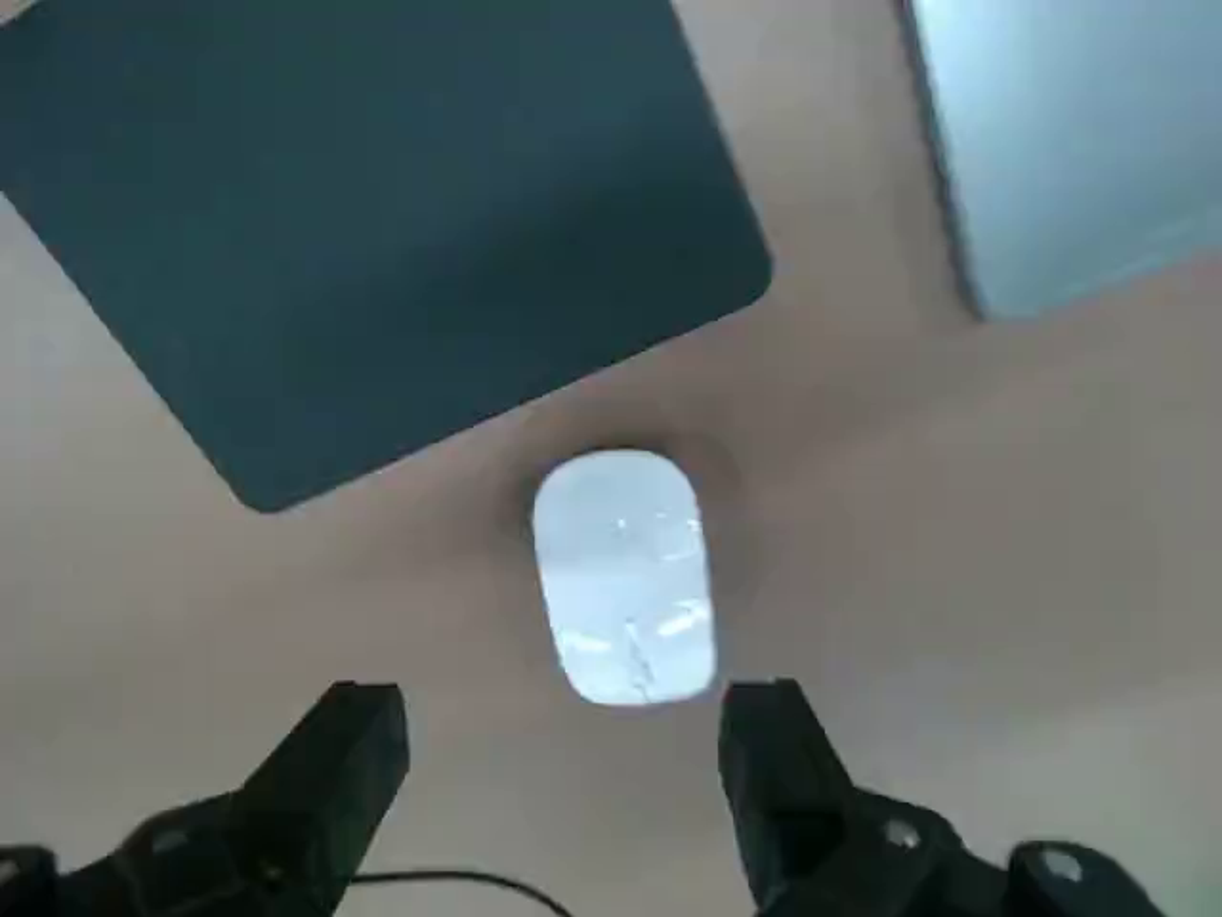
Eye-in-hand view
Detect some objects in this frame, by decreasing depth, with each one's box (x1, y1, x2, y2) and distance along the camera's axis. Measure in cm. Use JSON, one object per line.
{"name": "white computer mouse", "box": [533, 451, 716, 705], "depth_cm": 25.5}
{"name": "dark mouse pad", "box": [0, 0, 769, 510], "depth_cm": 23.3}
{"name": "silver laptop", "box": [909, 0, 1222, 319], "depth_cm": 20.6}

